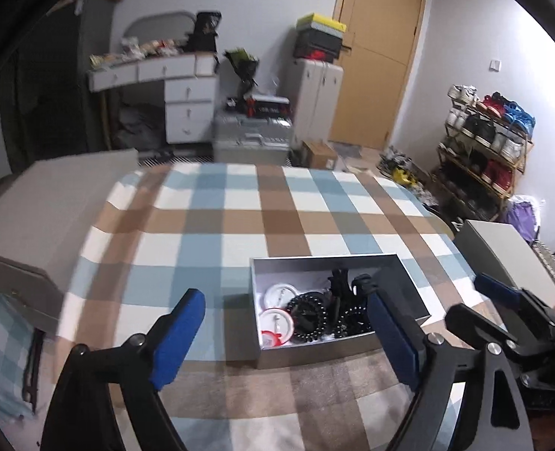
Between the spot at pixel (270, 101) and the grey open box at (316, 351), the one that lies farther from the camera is the spot at pixel (270, 101).
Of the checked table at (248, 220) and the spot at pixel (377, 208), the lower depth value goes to the checked table at (248, 220).
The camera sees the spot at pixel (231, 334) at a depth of 22.5 centimetres.
